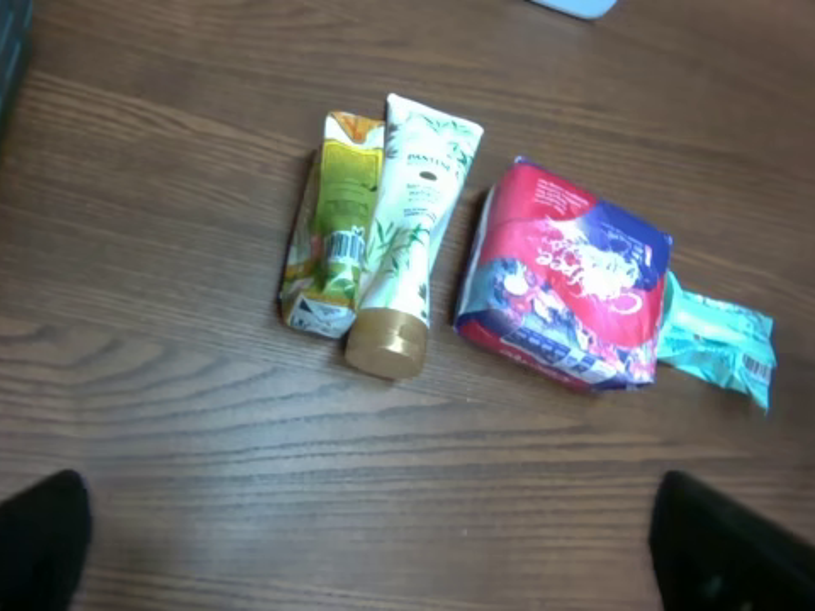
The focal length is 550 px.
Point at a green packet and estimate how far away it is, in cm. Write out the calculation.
Pixel: (715, 347)
Edge pixels: (701, 379), (735, 305)
Size in pixels = √((735 − 701)² + (379 − 305)²) = 81 px
True size ≈ 6.3 cm
Distance from the camera = focal length × true size ÷ size in pixels = 550 × 6.3 ÷ 81 = 42.8 cm
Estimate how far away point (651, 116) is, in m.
0.501
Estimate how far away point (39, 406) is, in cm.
30.0
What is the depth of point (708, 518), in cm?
7.7
